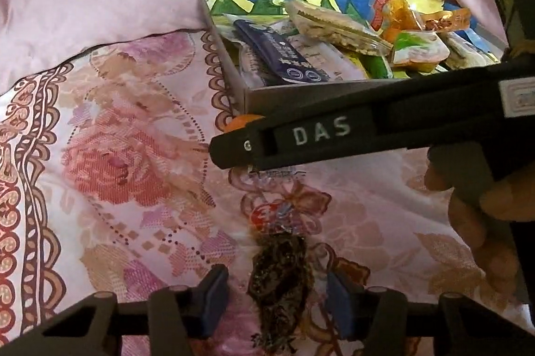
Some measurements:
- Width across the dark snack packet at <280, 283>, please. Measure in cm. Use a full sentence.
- The true width of the dark snack packet at <280, 283> is 2.7 cm.
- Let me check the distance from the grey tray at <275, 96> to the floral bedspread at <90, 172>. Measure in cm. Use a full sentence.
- The estimated distance from the floral bedspread at <90, 172> to the grey tray at <275, 96> is 12.4 cm.
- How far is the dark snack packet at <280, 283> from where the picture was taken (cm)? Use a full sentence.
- The camera is separated from the dark snack packet at <280, 283> by 15.2 cm.
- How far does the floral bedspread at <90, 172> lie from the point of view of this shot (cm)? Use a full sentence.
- The floral bedspread at <90, 172> appears at a camera distance of 18.3 cm.
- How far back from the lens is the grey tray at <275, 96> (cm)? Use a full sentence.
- From the viewpoint of this photo, the grey tray at <275, 96> is 21.1 cm away.
